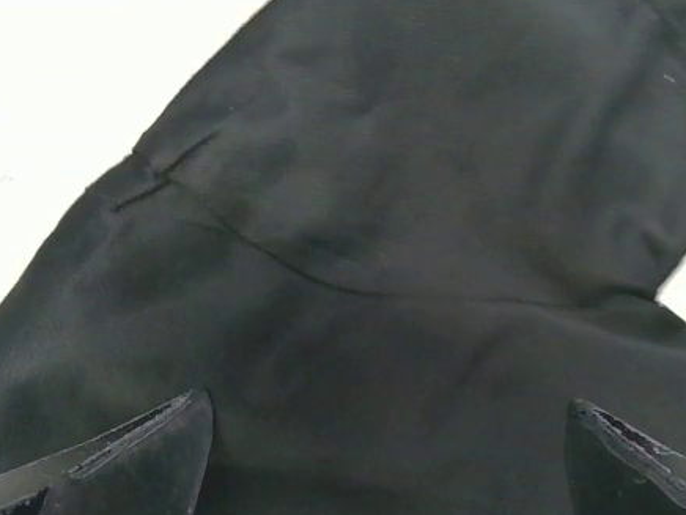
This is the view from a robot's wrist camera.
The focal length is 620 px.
Input: What lateral correction lines the TCP up with the black cloth at (400, 230)?
Output: Right by 0.2 cm
Input: In the approach direction, what's the distance between the fingertips and the black cloth at (400, 230)?
Output: Around 6.2 cm
